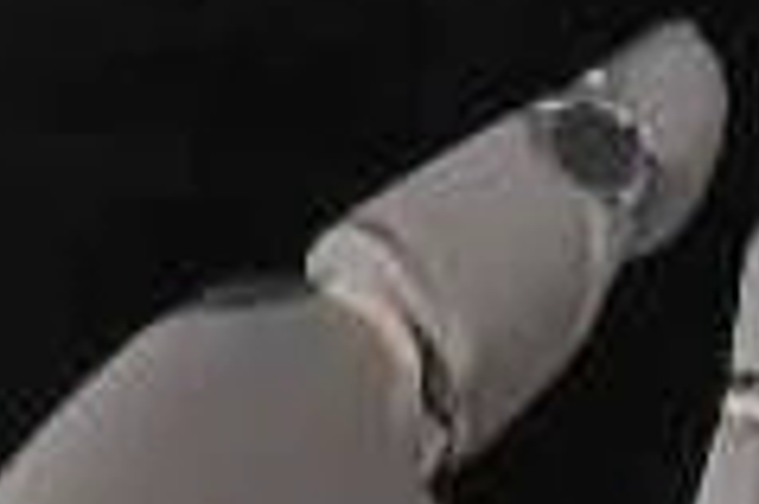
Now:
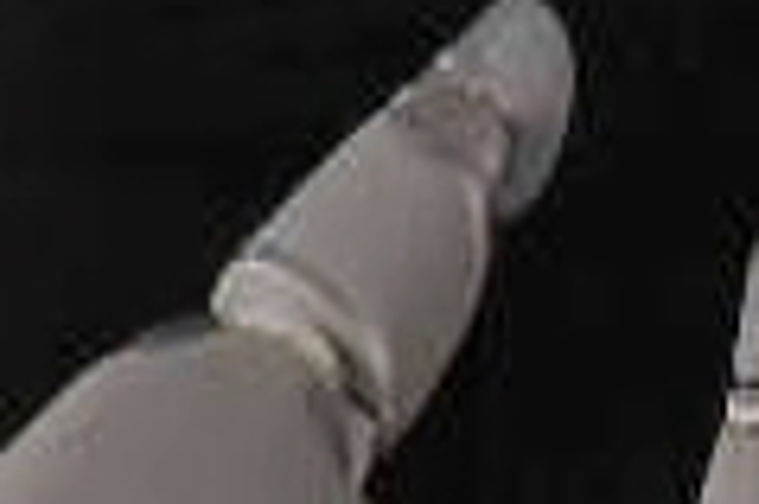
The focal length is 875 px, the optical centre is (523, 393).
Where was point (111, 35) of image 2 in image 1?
out of view
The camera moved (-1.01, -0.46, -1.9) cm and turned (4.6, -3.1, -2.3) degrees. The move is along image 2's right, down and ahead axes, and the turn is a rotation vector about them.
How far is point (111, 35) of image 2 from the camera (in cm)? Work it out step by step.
Same point in image 1: out of view, so can't triangulate
Depth by eye: about 94.8 cm
